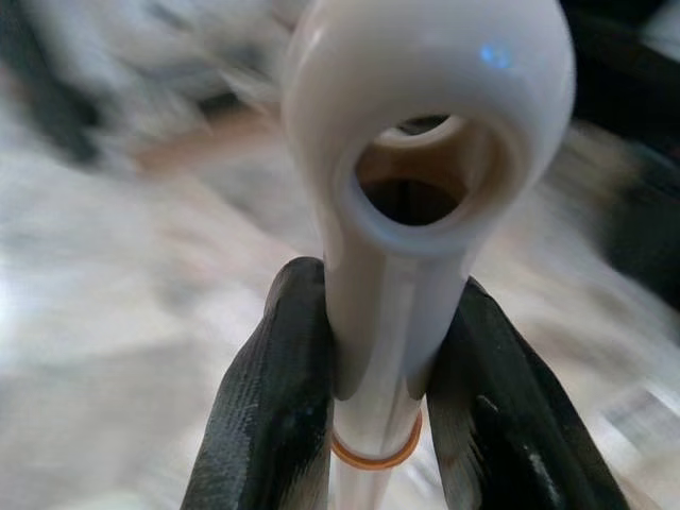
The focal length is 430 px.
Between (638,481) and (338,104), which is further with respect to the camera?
(638,481)

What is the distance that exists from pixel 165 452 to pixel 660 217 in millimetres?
1169

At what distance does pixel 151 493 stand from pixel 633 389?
999 millimetres

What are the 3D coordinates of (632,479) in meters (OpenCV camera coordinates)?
(0.544, 0.431, 0.828)

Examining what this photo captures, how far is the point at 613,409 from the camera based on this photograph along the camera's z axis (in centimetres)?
88.7

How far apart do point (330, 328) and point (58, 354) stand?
1.134 metres

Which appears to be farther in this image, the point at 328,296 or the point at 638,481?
the point at 638,481

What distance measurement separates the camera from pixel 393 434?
0.321ft

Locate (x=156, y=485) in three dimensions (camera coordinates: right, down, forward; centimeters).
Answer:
(-36.8, 44.8, 83.2)

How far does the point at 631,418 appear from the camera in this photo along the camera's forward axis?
0.876 metres

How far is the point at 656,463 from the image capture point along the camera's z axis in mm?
844

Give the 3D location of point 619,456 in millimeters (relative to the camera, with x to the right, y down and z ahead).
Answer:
(530, 395, 843)

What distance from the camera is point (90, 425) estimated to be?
2.914 ft

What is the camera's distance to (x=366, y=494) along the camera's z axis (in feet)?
0.397

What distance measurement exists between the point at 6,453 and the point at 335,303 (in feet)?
3.673

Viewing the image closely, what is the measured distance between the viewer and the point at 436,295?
2.47 inches

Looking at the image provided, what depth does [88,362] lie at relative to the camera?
0.962 metres

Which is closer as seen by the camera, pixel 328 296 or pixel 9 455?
pixel 328 296

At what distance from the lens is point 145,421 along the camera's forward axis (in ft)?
2.921

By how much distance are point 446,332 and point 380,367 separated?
0.013 metres

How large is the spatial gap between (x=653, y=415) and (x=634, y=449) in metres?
0.089
